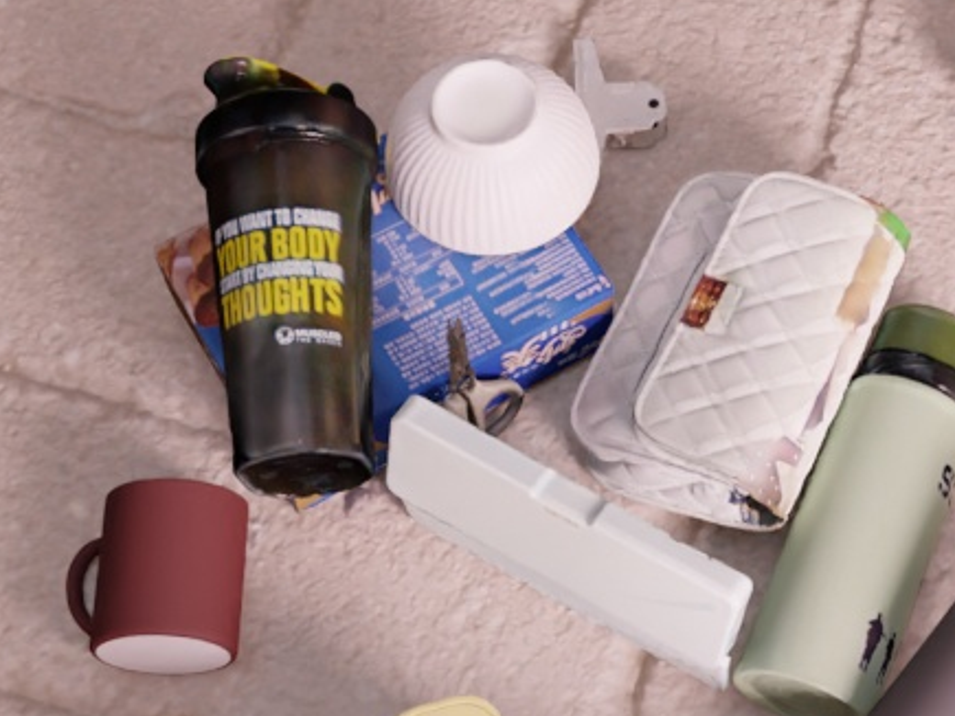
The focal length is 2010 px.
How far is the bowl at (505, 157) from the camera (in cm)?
108.9
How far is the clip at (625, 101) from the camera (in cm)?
119.5
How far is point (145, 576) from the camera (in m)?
1.01
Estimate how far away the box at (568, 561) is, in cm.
102.0
